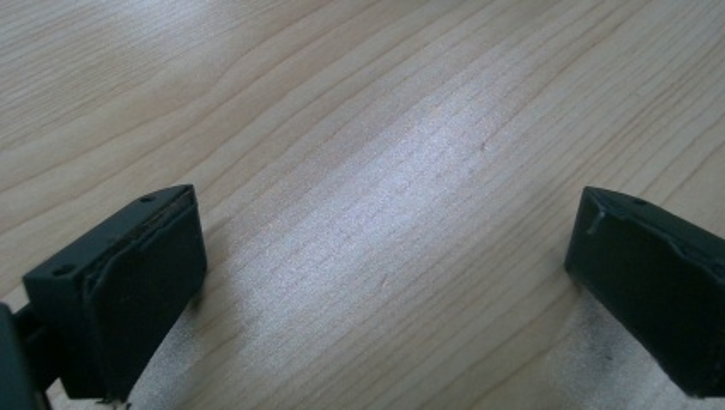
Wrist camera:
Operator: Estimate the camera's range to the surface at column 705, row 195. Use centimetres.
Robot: 10.7 cm
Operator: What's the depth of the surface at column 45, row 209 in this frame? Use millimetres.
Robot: 101 mm
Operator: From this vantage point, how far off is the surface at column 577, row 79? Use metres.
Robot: 0.122 m
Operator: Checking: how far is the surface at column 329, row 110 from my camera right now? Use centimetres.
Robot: 11.5 cm
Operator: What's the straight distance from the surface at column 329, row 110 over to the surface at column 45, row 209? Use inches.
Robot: 3.3 in
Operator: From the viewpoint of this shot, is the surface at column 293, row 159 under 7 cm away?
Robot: no
